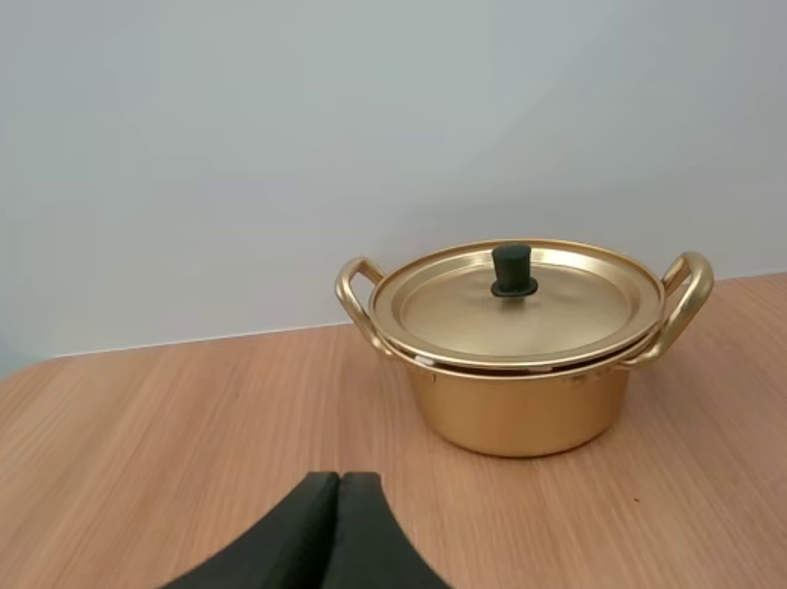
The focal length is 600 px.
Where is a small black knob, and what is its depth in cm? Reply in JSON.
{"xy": [513, 271], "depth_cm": 33.1}
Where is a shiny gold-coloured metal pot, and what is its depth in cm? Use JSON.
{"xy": [518, 410], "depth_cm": 30.2}
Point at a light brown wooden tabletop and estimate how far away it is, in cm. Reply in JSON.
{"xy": [137, 442], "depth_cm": 38.7}
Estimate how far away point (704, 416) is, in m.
0.344
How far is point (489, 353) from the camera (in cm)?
29.7
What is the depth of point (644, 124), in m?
0.430
